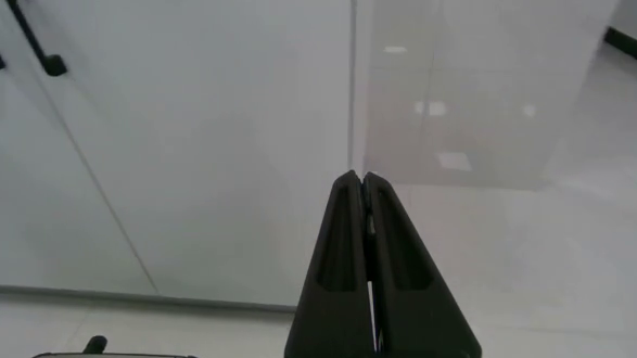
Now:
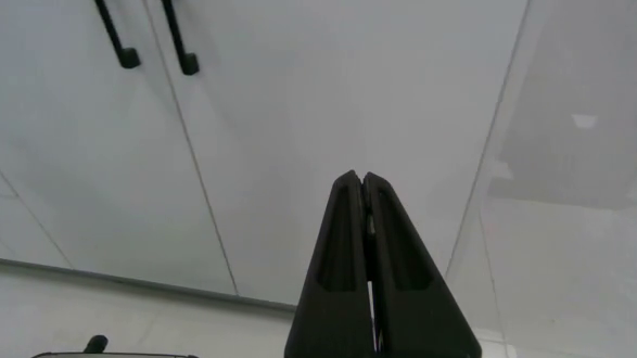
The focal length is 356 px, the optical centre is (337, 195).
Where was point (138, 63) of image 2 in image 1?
[3, 65]
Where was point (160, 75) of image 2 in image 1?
[28, 76]
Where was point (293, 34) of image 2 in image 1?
[147, 32]
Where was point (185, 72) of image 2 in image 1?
[49, 73]
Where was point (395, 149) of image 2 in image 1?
[266, 138]
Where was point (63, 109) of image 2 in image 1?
out of view
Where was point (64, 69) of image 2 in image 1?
out of view
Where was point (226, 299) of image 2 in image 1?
[151, 300]
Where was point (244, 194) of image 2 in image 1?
[138, 191]
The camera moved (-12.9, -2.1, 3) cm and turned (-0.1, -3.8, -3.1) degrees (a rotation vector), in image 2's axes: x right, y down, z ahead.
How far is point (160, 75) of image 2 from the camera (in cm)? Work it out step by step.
In image 1: (28, 76)
Lens distortion: small
Without the rotation = (28, 76) rotated by (0.1, 3.8, 3.1) degrees = (73, 66)
Disparity in x = 73 − 160 = -87 px
Pixels from centre = 73 − 337 = -264 px
Depth = (focal length × move right − pixels from centre × move ahead) ÷ disparity = (356 × (-12.9) − (-264) × 3) ÷ (-87) = (-4592.4 − (-792)) ÷ (-87) = -3800.4 ÷ (-87) = 43.7 cm
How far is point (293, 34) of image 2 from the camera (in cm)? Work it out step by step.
In image 1: (147, 32)
Lens distortion: small
Without the rotation = (147, 32) rotated by (0.1, 3.8, 3.1) degrees = (185, 27)
Disparity in x = 185 − 293 = -108 px
Pixels from centre = 185 − 337 = -152 px
Depth = (focal length × move right − pixels from centre × move ahead) ÷ disparity = (356 × (-12.9) − (-152) × 3) ÷ (-108) = (-4592.4 − (-456)) ÷ (-108) = -4136.4 ÷ (-108) = 38.3 cm
